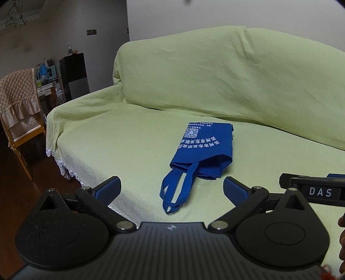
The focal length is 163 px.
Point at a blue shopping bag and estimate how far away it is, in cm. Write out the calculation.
Position in the image: (204, 148)
Edge pixels: (173, 156), (218, 178)
Apparent size = sqrt((218 - 173)^2 + (178 - 156)^2) = 50 px
Actual size ≈ 15.7 cm
Depth = focal length * actual size / apparent size = 163 * 15.7 / 50 = 51.2 cm
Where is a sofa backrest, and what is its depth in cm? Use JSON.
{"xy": [215, 70], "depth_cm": 71.1}
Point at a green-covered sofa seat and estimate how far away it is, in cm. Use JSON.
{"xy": [129, 146], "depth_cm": 65.7}
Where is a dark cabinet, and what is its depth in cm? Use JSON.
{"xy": [74, 75], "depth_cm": 200.6}
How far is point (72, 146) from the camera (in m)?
0.72
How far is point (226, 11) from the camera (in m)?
0.69
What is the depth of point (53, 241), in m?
0.04
